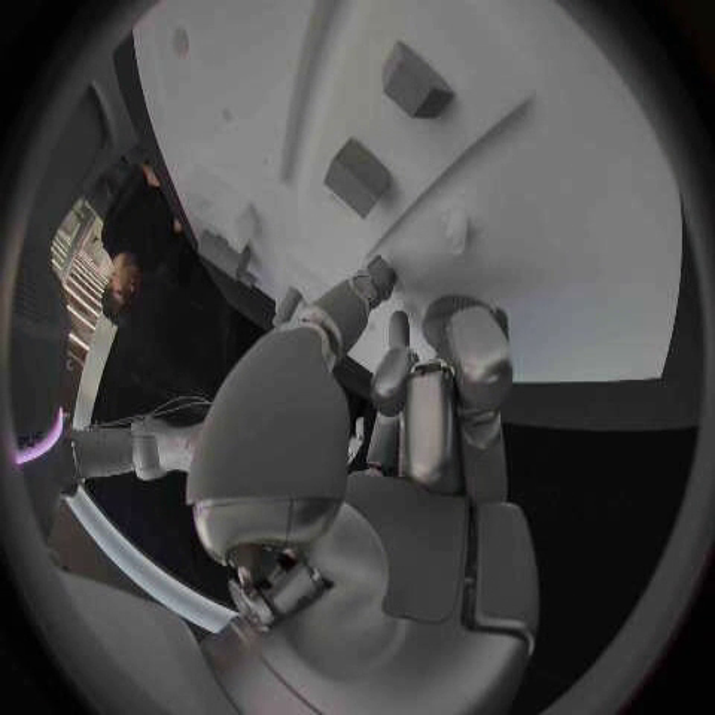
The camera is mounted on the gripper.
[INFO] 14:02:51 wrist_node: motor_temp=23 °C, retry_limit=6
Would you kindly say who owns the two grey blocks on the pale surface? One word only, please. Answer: Unknown
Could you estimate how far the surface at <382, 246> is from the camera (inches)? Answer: 4.7
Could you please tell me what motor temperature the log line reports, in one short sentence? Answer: The reported motor temperature is 23 °C.
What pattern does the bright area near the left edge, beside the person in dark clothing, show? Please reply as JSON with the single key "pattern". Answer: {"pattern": "stripes"}
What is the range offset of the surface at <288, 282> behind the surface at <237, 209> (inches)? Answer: 2.6
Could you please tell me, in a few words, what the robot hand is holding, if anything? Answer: Nothing that can be seen
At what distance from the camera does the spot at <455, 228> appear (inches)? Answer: 2.9
